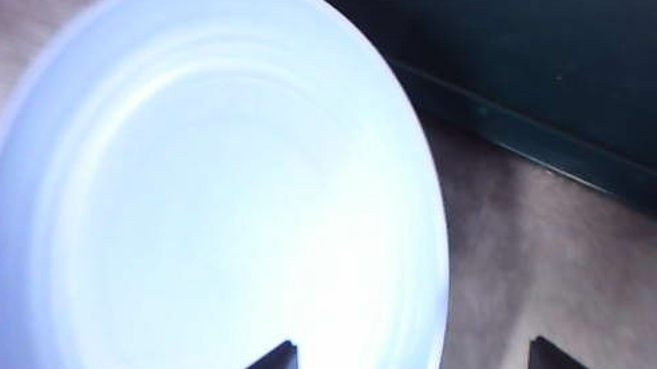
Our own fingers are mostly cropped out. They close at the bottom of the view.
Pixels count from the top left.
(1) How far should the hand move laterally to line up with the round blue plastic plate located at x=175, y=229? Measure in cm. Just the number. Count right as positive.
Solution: -9.0
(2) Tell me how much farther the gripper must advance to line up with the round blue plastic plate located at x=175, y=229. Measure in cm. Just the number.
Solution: 10.6
